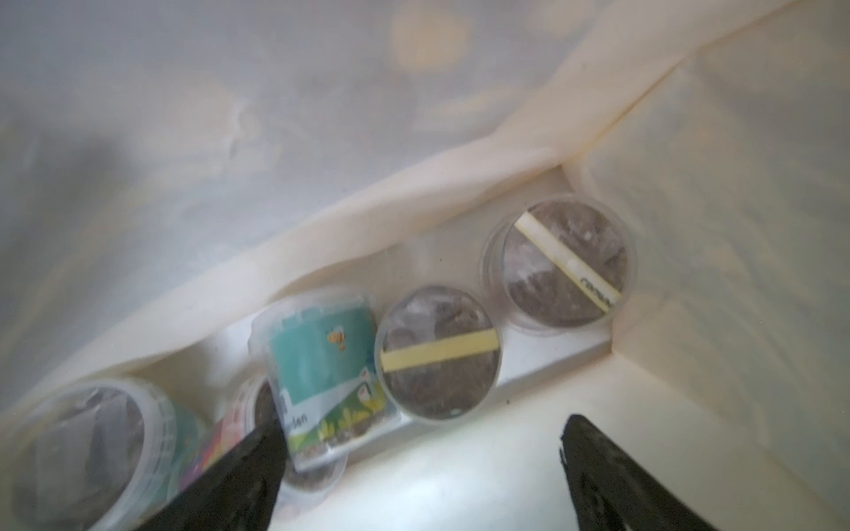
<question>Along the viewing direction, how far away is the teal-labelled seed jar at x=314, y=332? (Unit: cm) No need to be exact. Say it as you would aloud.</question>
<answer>thirteen centimetres</answer>
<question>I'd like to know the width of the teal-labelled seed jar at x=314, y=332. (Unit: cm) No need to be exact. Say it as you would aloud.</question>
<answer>five centimetres</answer>
